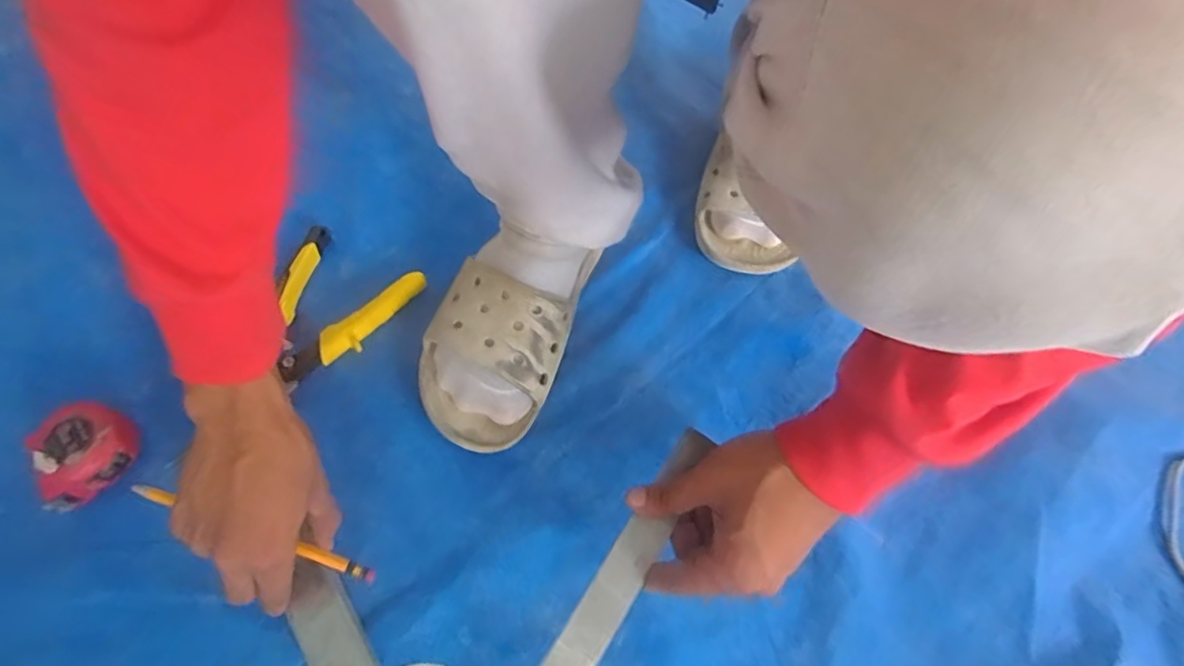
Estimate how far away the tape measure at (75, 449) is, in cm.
46.5
